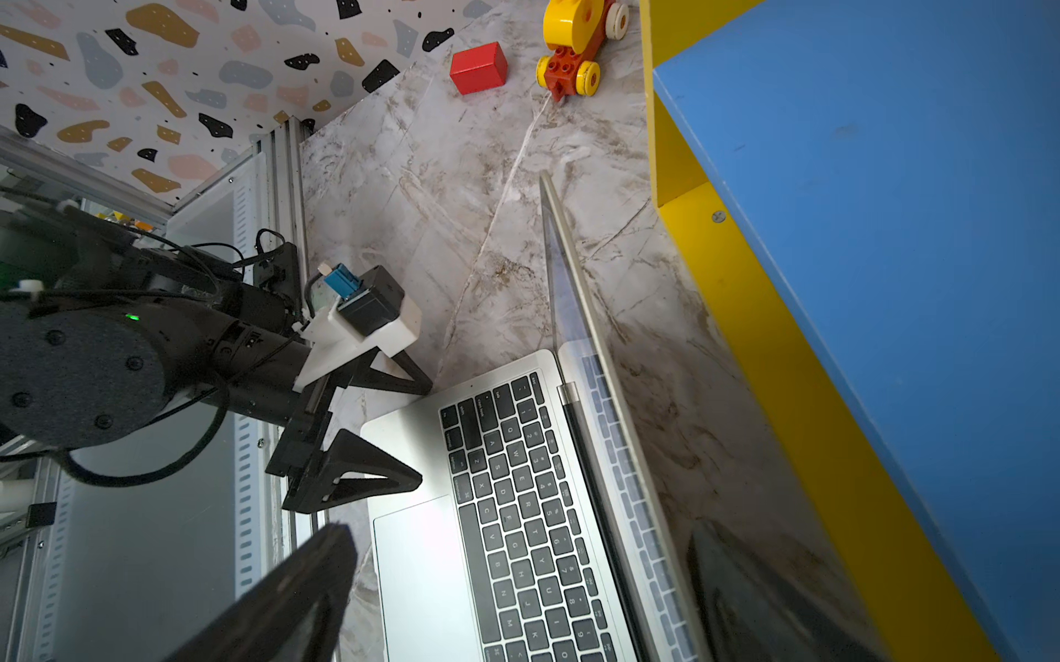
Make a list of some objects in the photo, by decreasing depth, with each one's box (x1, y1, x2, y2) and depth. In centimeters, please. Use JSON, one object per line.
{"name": "red toy block", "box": [450, 42, 508, 95], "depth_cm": 40.9}
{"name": "toy vehicle", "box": [537, 0, 629, 103], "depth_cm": 33.7}
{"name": "silver laptop", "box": [361, 175, 711, 662], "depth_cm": 29.5}

